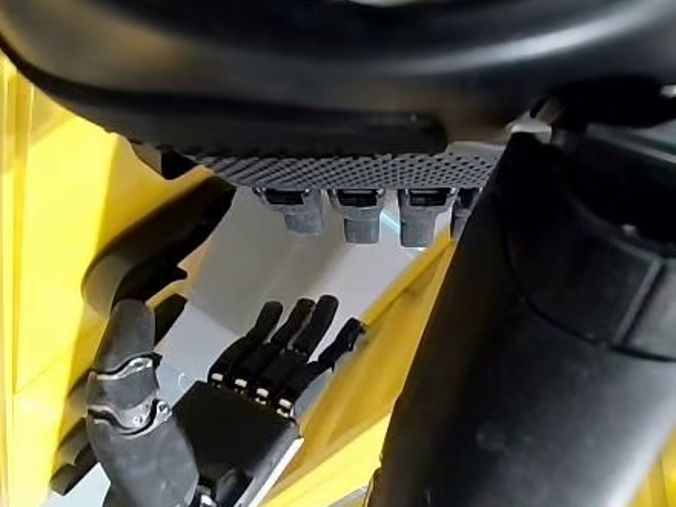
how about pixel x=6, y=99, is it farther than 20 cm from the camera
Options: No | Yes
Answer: Yes
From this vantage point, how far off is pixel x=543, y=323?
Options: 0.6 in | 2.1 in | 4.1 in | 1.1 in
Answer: 2.1 in
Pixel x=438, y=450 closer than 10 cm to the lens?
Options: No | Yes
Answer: Yes
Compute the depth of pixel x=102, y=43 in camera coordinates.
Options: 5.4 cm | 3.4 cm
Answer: 5.4 cm
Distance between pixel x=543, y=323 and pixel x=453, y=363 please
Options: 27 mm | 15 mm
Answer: 15 mm
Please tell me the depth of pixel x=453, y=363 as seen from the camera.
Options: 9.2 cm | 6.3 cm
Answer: 6.3 cm
